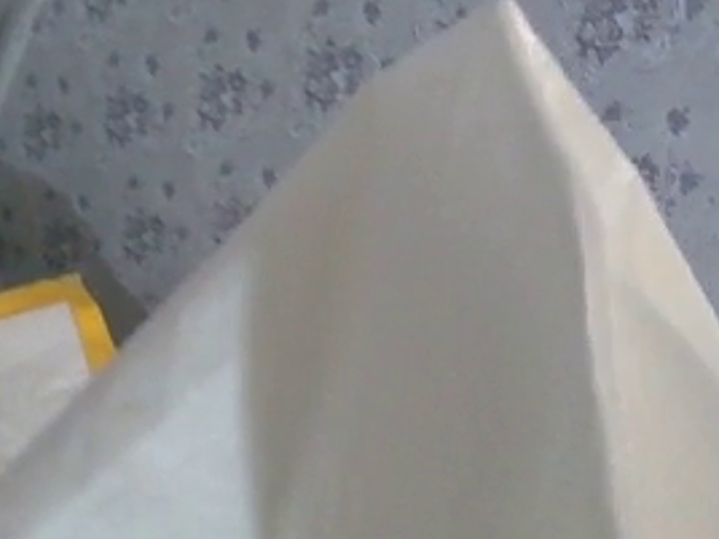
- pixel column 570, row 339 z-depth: 8.9 centimeters
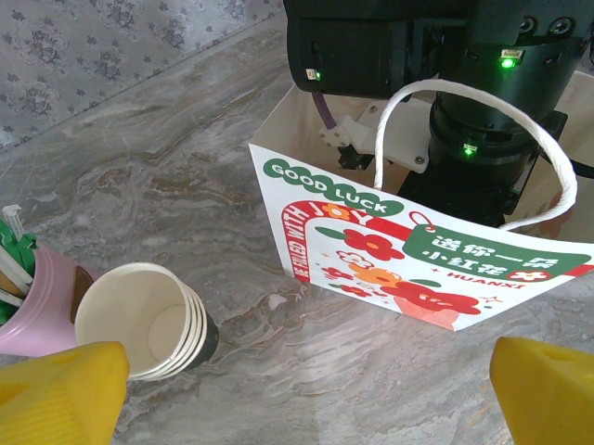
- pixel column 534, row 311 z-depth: 42.4 centimeters
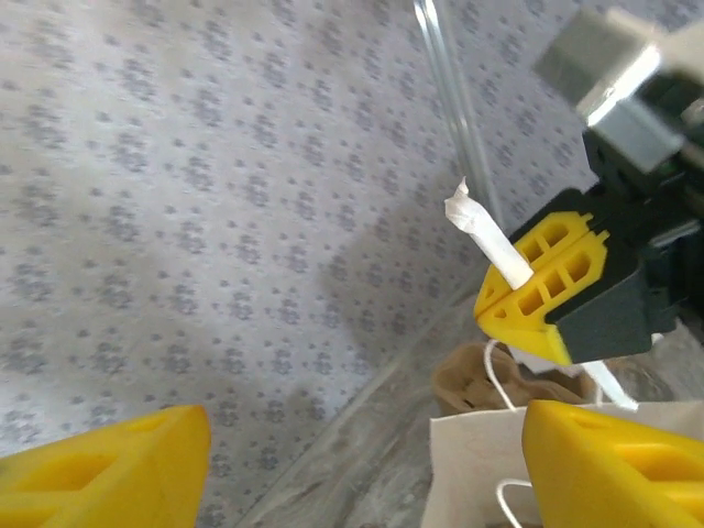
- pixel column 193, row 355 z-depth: 62.2 centimeters
